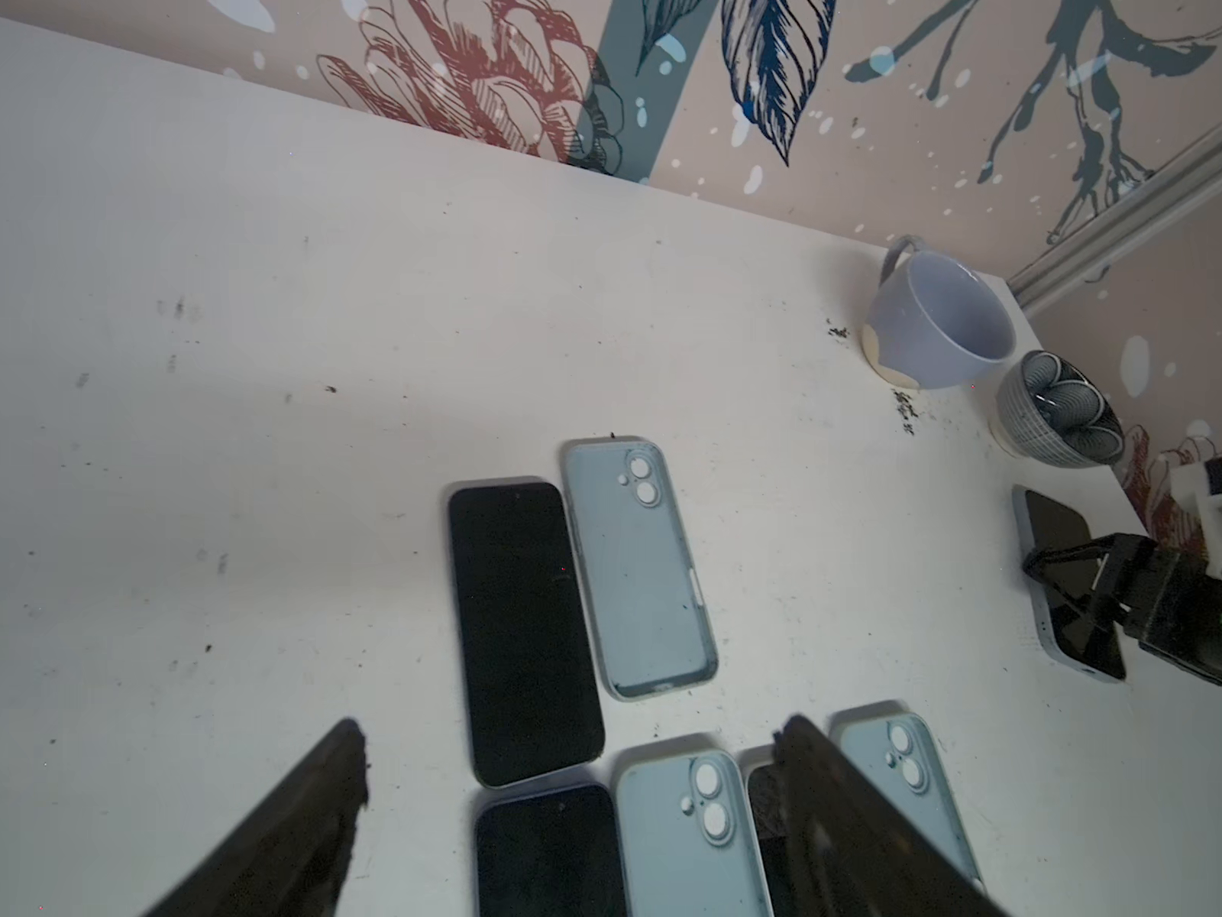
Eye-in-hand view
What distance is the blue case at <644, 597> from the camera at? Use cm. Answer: 32.4 centimeters.
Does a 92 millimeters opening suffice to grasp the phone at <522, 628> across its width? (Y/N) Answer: Y.
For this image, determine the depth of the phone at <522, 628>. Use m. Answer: 0.287 meters.
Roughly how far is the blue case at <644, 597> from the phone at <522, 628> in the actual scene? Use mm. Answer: 82 millimeters.
